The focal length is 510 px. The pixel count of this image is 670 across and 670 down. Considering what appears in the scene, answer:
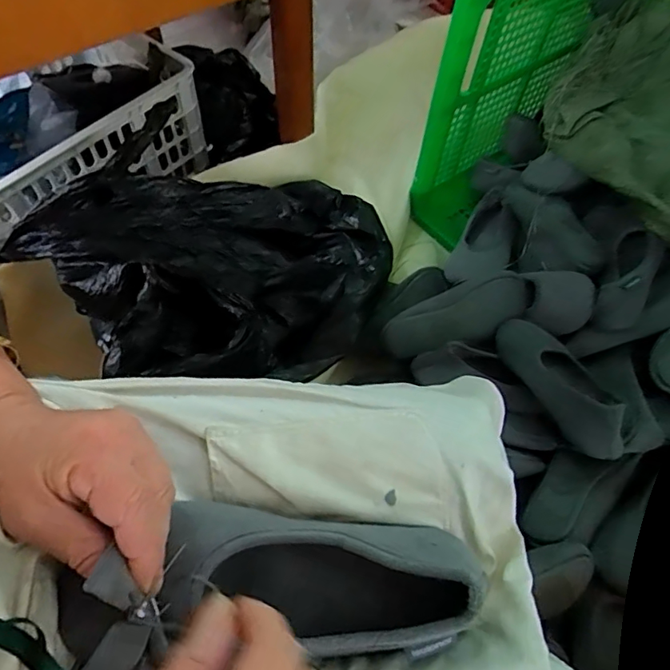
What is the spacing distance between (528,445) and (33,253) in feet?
2.296

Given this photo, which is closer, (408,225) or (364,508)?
(364,508)

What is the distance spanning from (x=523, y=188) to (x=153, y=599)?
87.9 centimetres

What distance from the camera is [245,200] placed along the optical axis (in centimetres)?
73.2

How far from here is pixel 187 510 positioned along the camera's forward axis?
1.013ft

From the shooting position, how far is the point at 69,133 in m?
0.793

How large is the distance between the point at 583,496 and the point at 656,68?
79.0 cm

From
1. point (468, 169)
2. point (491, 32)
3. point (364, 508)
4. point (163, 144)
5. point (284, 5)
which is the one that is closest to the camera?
point (364, 508)

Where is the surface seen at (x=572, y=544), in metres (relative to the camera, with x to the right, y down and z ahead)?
(0.280, 0.246, 0.601)

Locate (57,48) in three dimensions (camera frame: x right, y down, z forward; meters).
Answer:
(-0.276, -0.285, 0.508)

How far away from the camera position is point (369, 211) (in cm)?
81.4

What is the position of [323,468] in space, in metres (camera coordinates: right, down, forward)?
(-0.008, 0.088, 0.334)

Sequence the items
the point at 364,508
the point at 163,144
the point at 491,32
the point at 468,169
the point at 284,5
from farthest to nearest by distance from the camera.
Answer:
the point at 468,169, the point at 163,144, the point at 491,32, the point at 284,5, the point at 364,508

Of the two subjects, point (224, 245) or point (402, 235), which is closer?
point (224, 245)

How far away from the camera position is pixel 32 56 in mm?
500

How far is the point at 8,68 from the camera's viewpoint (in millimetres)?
494

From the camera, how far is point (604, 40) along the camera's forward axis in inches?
34.02

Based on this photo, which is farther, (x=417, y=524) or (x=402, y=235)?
(x=402, y=235)

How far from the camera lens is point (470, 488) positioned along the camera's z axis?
0.340 meters

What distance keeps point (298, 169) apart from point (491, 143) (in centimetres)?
41.0

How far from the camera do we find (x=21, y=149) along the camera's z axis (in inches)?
30.05

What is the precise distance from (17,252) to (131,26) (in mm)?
318

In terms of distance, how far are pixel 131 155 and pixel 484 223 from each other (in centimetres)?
61.0
